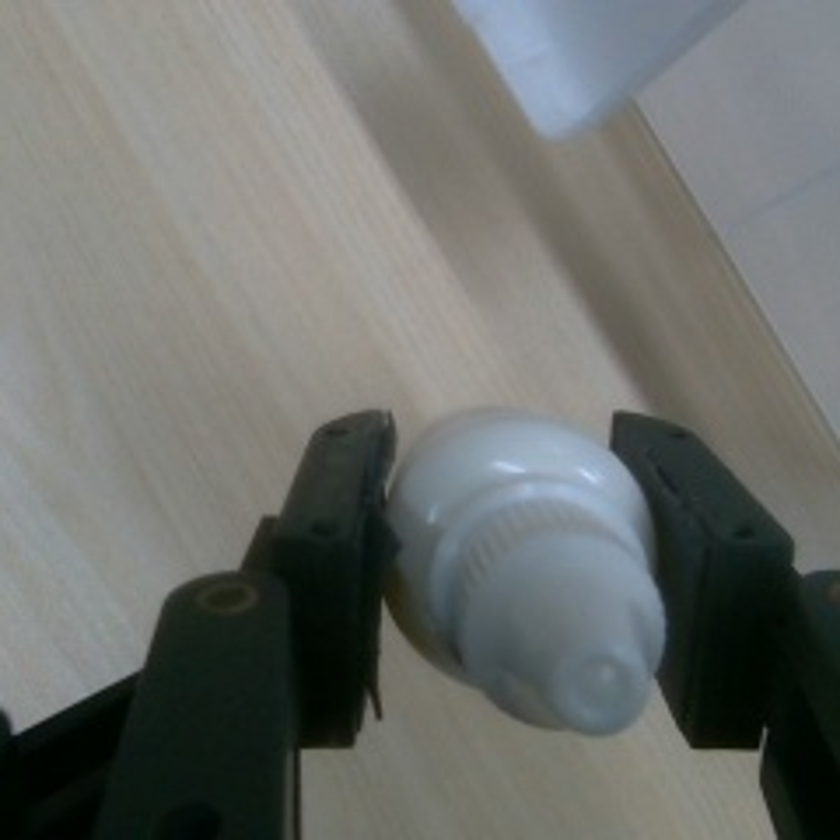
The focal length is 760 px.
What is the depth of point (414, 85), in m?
0.173
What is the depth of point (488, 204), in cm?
17.4
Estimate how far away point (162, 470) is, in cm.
17.4
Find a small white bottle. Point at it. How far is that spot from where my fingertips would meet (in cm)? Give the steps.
Where the fingertips would meet: pixel (485, 464), depth ≈ 11.2 cm
Small white bottle: pixel (523, 579), depth ≈ 7.0 cm
Ahead = object depth - fingertip depth = 7.0 - 11.2 = -4.2 cm
Right of the fingertips ≈ 0.0 cm
Down from the fingertips ≈ 0.8 cm
Total distance = √(ahead² + right² + down²) = √((-4.2)² + 0.0² + 0.8²) = 4.3 cm
